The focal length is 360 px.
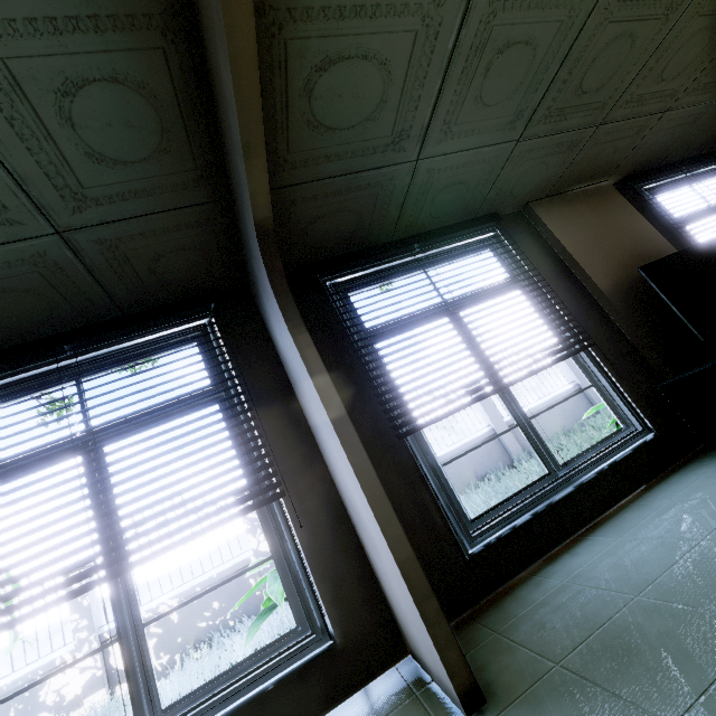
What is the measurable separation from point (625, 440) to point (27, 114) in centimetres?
416

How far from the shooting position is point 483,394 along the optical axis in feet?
9.50

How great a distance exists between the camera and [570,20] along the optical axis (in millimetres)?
2209

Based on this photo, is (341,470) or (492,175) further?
(492,175)

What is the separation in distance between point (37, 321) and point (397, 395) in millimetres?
2508

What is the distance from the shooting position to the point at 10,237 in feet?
6.01

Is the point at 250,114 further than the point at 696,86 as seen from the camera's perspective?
No

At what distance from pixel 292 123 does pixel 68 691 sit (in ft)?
31.6

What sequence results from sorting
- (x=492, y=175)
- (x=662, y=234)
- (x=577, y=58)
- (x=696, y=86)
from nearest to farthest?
(x=577, y=58)
(x=492, y=175)
(x=696, y=86)
(x=662, y=234)

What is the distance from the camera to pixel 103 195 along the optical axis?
186 cm

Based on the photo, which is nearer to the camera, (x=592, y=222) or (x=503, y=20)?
(x=503, y=20)

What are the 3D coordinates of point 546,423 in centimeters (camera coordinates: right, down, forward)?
(526, 183, 998)

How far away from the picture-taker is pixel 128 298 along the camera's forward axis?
2531 mm

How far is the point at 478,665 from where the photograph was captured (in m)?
1.69

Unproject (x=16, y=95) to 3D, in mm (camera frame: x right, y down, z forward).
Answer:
(-1329, -1020, 1393)

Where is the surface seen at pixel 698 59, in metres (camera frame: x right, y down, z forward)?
(2.97, -2.60, 3.12)

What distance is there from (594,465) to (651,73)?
10.8 ft

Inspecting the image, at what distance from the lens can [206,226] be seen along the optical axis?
2309mm

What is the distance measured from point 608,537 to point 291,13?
333 cm

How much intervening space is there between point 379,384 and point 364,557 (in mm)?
1188

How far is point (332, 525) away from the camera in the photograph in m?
2.35

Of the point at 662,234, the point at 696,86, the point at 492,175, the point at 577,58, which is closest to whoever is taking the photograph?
the point at 577,58

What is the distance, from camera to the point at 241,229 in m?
2.30
